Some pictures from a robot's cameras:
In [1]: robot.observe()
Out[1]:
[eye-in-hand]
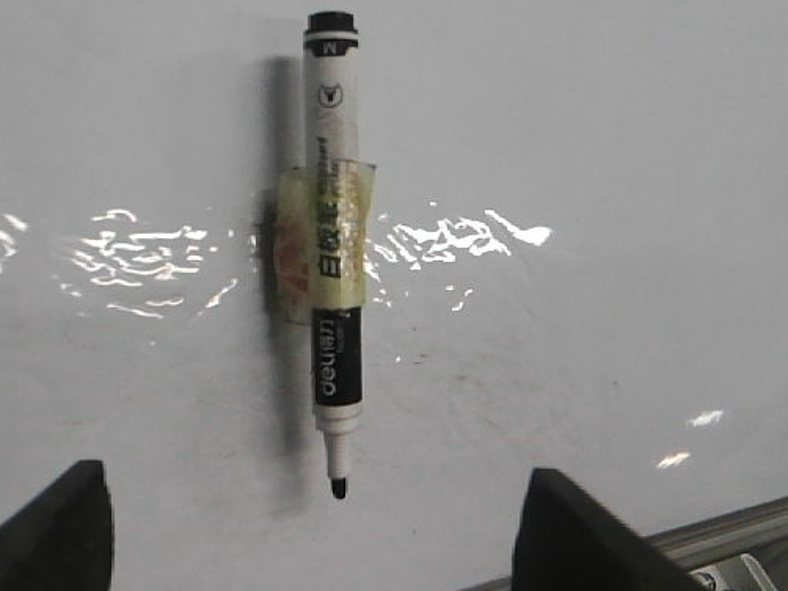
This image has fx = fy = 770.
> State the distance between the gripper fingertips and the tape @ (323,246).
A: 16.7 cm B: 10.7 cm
B
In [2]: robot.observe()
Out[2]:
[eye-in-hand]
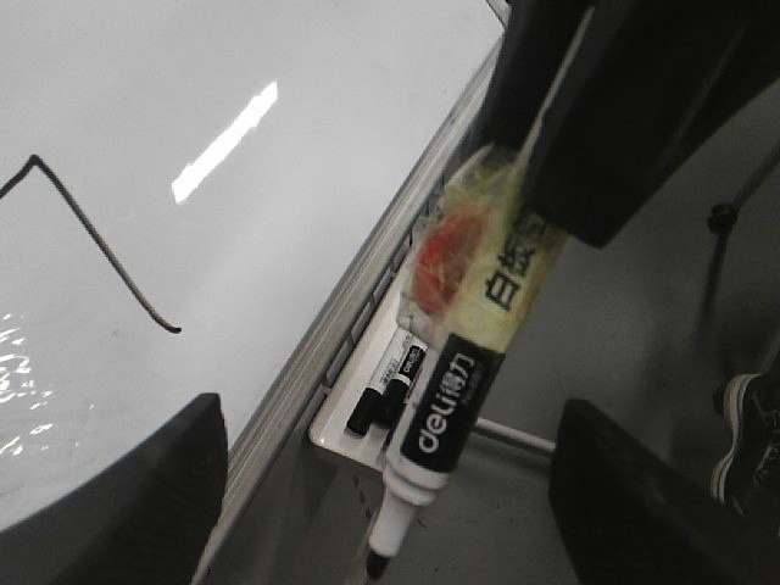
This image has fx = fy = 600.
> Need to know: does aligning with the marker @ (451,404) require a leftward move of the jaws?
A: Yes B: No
B
